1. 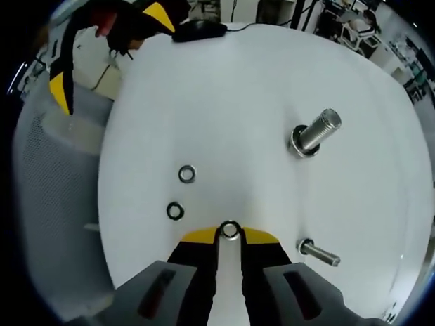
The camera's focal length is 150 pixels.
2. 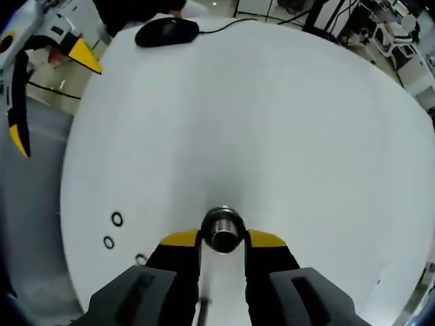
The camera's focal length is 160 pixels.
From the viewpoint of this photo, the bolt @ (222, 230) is 10.1 cm away.
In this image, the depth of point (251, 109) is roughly 17.9 cm.
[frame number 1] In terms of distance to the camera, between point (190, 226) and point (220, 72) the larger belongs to point (220, 72).
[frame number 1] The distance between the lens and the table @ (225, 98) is 17.2 cm.
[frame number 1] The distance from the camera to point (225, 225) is 12.7 cm.
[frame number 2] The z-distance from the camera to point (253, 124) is 17.6 cm.
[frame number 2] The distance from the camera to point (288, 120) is 17.5 cm.
